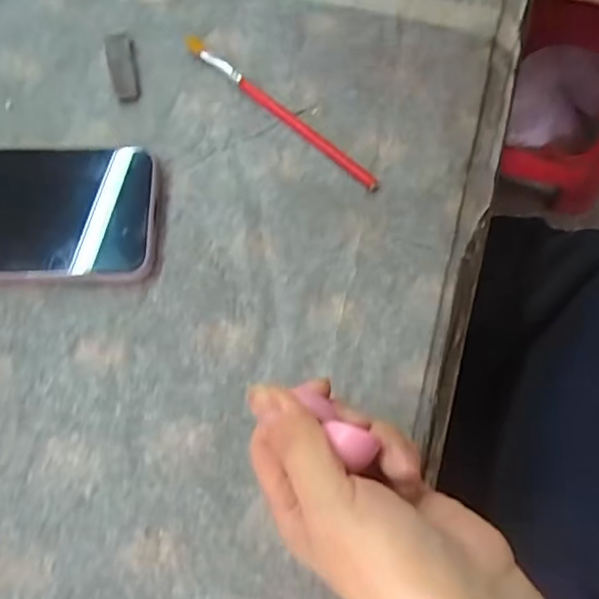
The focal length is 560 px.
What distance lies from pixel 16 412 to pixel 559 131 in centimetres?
102.4

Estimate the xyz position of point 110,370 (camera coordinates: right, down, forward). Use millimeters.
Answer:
(-95, 36, 282)

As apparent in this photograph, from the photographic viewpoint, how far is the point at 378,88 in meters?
0.322

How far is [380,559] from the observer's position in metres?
0.171

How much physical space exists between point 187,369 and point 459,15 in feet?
0.869

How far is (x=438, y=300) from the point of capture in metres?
0.286

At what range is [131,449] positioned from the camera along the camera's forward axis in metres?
0.270

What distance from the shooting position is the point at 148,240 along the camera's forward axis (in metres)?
0.293

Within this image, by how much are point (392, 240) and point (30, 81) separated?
23.5cm

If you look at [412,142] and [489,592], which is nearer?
[489,592]

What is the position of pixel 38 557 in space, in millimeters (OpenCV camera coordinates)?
(-120, 119, 259)

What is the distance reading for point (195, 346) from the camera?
0.284 meters

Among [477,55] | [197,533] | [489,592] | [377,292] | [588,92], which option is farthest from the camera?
[588,92]

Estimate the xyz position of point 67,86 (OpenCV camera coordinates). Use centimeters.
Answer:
(-13.7, -12.6, 32.9)

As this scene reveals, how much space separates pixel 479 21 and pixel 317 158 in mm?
136

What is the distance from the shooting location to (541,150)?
1.000m

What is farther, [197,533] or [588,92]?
[588,92]

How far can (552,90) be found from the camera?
0.943 m

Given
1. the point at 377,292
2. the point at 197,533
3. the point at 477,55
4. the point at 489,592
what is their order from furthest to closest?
the point at 477,55, the point at 377,292, the point at 197,533, the point at 489,592

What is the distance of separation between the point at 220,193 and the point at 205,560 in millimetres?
185

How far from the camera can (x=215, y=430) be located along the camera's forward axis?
27.1cm

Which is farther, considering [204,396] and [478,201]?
[478,201]

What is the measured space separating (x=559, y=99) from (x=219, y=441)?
0.942 metres
